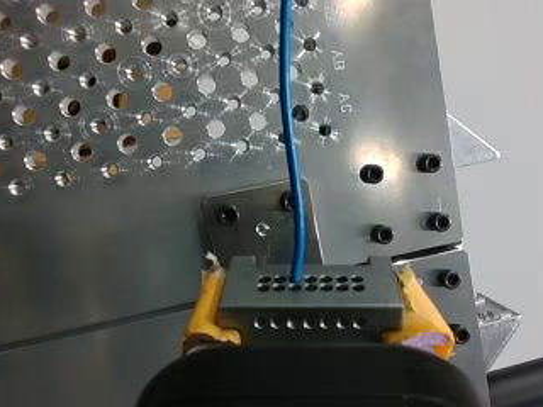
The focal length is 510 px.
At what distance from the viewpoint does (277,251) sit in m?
0.242

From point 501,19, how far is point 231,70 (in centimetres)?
15.5

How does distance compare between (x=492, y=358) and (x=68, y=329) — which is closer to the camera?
(x=68, y=329)

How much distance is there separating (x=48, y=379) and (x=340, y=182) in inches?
6.48

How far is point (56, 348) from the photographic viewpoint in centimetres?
24.1

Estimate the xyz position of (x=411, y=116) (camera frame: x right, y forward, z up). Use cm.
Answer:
(6.9, 24.9, 4.3)

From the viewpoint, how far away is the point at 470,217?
29.3 cm

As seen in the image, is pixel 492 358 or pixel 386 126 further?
pixel 492 358

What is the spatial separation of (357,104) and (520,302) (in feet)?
0.548

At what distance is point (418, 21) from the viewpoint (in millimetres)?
246

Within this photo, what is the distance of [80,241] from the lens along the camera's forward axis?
0.782 feet

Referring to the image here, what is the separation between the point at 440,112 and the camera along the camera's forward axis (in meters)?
0.250

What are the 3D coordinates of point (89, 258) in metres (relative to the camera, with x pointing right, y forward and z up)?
(-0.083, 0.239, -0.025)

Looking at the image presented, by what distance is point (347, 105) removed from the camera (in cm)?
24.5

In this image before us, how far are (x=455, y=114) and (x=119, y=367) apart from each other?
0.717ft

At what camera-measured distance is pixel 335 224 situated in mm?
250

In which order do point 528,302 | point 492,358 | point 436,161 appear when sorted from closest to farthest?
1. point 436,161
2. point 492,358
3. point 528,302
